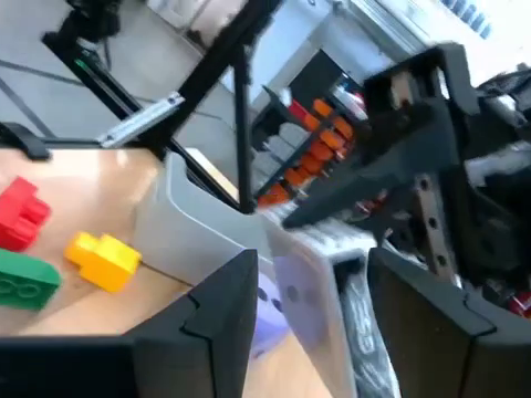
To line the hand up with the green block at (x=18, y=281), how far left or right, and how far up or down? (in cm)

19.0 cm to the left; 8.2 cm down

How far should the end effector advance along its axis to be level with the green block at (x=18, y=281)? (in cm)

11.3 cm

